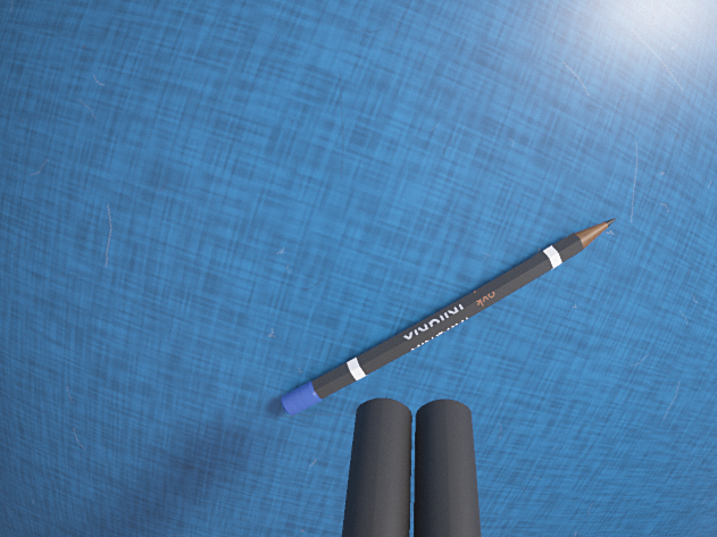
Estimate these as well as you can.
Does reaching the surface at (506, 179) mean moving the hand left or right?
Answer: right
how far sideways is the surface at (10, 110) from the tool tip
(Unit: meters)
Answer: 0.140 meters to the left
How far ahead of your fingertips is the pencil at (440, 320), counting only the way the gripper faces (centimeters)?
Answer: roughly 4.4 centimeters
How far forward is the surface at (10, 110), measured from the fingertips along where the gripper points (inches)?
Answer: roughly 2.0 inches
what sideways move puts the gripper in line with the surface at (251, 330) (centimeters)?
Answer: 5.4 centimeters to the left
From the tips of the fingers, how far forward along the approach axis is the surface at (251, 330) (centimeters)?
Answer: roughly 3.9 centimeters
